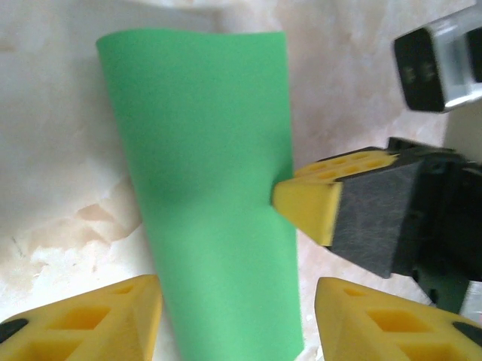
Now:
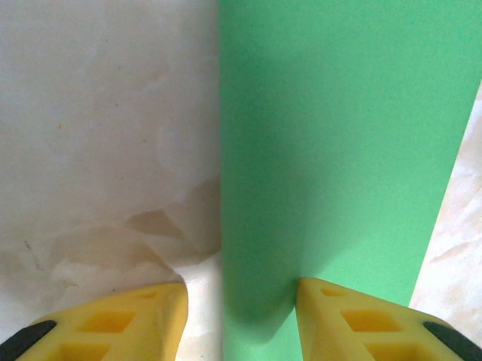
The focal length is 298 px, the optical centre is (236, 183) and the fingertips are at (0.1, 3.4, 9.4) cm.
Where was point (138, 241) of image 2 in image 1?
[85, 226]
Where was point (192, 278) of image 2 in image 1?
[125, 247]
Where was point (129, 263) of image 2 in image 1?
[82, 243]
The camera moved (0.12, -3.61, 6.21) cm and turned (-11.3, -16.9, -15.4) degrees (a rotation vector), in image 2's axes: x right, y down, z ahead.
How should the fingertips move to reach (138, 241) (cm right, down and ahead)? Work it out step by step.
Same point in image 1: (85, 226)
Lens distortion: small
Without the rotation = (85, 226) rotated by (11.3, 16.9, 15.4) degrees = (185, 139)
Parallax in y = 139 - 241 = -102 px
Pixels from centre = 139 - 183 = -44 px
Depth = (focal length * move down - pixels from centre * move ahead) / parallax = (298 * (-3.61) - (-44) * 6.21) / (-102) = (-1075.78 - (-273.24)) / (-102) = -802.54 / (-102) = 7.9 cm
Right of the camera = (x - centre x) * depth / focal length = (138 - 236) * 7.9 / 298 = -2.6 cm
Down from the camera = (y - centre y) * depth / focal length = (241 - 183) * 7.9 / 298 = 1.5 cm
From the fingertips = (right, down, depth) - fingertips = (-2.6, 1.5, 7.9) - (0.1, 3.4, 9.4) = (-2.7, -1.9, -1.5) cm
Between the fingers? no
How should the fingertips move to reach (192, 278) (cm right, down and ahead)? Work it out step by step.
Same point in image 1: (125, 247)
Lens distortion: small
Without the rotation = (125, 247) rotated by (11.3, 16.9, 15.4) degrees = (214, 168)
Parallax in y = 168 - 278 = -110 px
Pixels from centre = 168 - 183 = -15 px
Depth = (focal length * move down - pixels from centre * move ahead) / parallax = (298 * (-3.61) - (-15) * 6.21) / (-110) = (-1075.78 - (-93.15)) / (-110) = -982.63 / (-110) = 8.9 cm
Right of the camera = (x - centre x) * depth / focal length = (192 - 236) * 8.9 / 298 = -1.3 cm
Down from the camera = (y - centre y) * depth / focal length = (278 - 183) * 8.9 / 298 = 2.8 cm
From the fingertips = (right, down, depth) - fingertips = (-1.3, 2.8, 8.9) - (0.1, 3.4, 9.4) = (-1.4, -0.6, -0.5) cm
Between the fingers? yes
